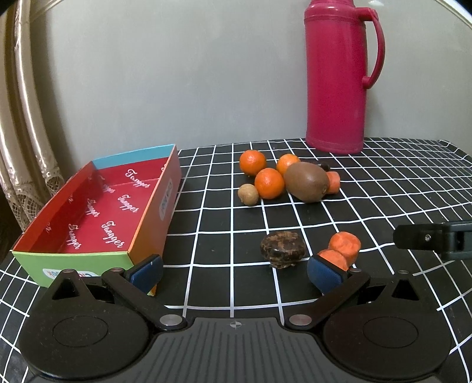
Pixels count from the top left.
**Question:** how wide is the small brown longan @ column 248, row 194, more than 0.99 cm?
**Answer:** yes

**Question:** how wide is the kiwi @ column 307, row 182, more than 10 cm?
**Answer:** no

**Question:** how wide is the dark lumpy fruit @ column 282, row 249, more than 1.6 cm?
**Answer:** yes

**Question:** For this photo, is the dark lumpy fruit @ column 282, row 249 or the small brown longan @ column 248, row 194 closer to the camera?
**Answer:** dark lumpy fruit

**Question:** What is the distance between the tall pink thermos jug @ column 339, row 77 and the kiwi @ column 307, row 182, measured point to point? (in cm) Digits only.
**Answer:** 24.2

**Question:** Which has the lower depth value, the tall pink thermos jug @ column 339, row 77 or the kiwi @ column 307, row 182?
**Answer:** kiwi

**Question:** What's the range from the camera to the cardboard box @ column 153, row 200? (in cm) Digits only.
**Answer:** 20.7

